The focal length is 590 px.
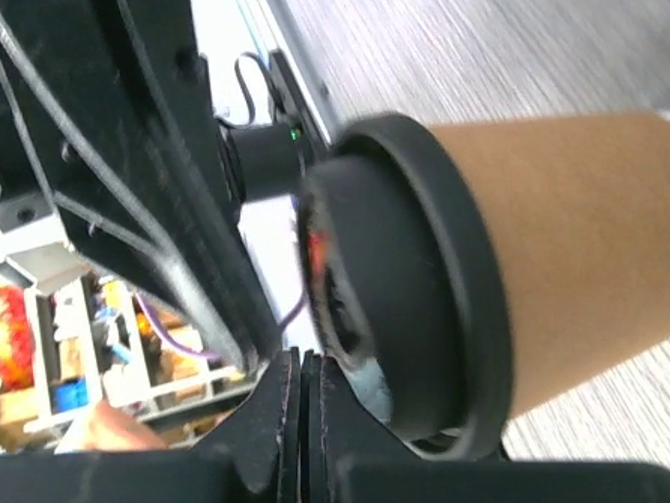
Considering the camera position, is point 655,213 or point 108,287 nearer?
point 655,213

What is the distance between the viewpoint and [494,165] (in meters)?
0.125

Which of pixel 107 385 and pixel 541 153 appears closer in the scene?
pixel 541 153

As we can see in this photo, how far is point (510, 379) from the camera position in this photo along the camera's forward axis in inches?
4.48

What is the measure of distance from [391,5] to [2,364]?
355.5cm

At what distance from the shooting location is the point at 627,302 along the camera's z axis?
128 mm

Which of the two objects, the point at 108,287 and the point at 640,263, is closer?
the point at 640,263

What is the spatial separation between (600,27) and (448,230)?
11.4cm

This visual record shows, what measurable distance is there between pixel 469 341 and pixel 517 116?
14.7 cm

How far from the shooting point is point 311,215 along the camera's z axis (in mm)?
140

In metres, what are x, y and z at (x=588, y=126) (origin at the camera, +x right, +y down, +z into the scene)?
(0.062, -0.030, 0.146)

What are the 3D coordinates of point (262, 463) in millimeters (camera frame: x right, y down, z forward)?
(-9, 27, 74)

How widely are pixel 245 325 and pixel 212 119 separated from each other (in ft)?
0.182

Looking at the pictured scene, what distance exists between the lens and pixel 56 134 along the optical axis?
163 millimetres

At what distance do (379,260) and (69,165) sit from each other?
0.106m

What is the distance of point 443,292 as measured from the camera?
114 mm

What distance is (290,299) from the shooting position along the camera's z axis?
74.7 cm

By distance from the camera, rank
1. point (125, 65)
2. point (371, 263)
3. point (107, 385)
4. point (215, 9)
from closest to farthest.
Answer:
point (371, 263) < point (125, 65) < point (215, 9) < point (107, 385)

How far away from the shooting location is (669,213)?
0.134 metres

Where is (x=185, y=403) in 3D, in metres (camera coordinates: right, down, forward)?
(-0.886, 0.899, 3.411)

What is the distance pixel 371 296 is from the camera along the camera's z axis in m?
0.115

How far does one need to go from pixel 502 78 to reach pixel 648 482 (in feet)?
0.735

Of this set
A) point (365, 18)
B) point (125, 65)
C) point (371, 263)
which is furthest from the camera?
point (365, 18)
